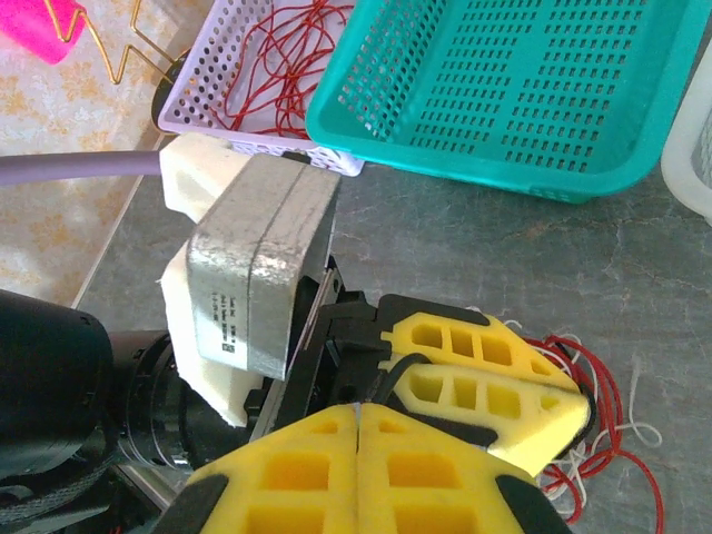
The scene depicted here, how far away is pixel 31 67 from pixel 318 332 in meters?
0.646

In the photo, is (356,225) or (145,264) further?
(145,264)

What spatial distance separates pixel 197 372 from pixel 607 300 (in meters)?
0.310

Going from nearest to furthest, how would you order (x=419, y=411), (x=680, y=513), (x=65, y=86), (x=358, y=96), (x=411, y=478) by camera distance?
1. (x=411, y=478)
2. (x=419, y=411)
3. (x=680, y=513)
4. (x=358, y=96)
5. (x=65, y=86)

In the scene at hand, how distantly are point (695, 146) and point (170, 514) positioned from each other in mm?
297

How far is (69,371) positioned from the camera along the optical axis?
133 millimetres

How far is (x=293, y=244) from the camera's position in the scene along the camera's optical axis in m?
0.090

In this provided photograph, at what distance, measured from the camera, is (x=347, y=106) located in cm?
39.5

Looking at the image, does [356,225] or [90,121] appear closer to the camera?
[356,225]

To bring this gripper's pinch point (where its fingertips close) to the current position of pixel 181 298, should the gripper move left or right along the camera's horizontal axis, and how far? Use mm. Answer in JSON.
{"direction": "left", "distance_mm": 42}

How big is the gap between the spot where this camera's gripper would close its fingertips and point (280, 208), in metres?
0.051

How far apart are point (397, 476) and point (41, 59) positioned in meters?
0.716

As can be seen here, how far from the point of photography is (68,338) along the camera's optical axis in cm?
13.6

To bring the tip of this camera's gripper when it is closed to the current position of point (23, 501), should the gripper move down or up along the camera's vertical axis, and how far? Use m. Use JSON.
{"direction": "down", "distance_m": 0.052}

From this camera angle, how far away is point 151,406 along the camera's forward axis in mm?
154

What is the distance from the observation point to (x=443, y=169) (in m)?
0.300

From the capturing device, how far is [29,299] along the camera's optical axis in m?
0.135

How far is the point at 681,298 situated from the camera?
30.7cm

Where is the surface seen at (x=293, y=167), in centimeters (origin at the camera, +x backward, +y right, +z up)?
(-10.7, -1.7, 2.4)

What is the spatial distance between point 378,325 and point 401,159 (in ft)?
0.651

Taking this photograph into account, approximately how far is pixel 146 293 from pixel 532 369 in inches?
20.76

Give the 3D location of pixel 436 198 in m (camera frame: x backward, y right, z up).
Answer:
(-0.414, 0.072, 0.062)

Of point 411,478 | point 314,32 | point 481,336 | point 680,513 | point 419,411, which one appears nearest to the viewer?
point 411,478

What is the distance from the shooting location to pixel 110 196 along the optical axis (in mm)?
686

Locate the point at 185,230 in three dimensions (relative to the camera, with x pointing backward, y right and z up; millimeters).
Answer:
(-555, -224, 42)

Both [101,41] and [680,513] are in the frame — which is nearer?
[680,513]

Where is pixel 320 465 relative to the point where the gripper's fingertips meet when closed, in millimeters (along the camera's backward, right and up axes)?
(23, -7, 3)
